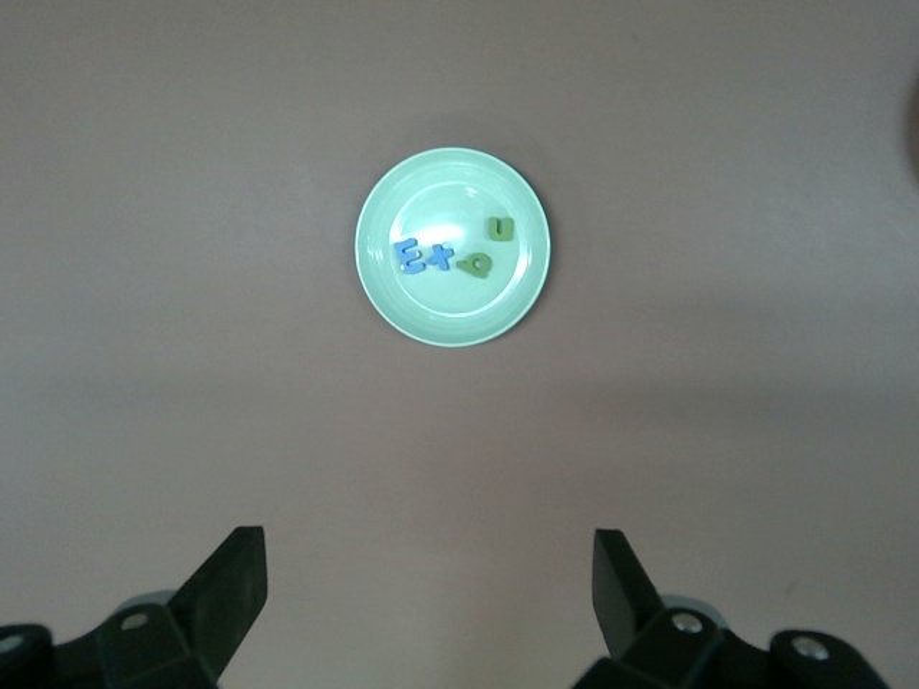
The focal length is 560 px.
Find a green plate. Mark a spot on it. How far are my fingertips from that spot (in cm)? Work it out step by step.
Where the fingertips would meet: pixel (429, 561), depth ≈ 16.4 cm
Green plate: pixel (451, 244), depth ≈ 58.4 cm
Ahead = object depth - fingertip depth = 58.4 - 16.4 = 42.0 cm
Right of the fingertips ≈ -0.3 cm
Down from the fingertips ≈ -17.3 cm
Total distance = sqrt(ahead^2 + right^2 + down^2) = sqrt(42.0^2 + (-0.3)^2 + (-17.3)^2) = 45.4 cm
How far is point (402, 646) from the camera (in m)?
0.670
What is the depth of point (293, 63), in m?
0.576
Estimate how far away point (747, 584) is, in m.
0.612
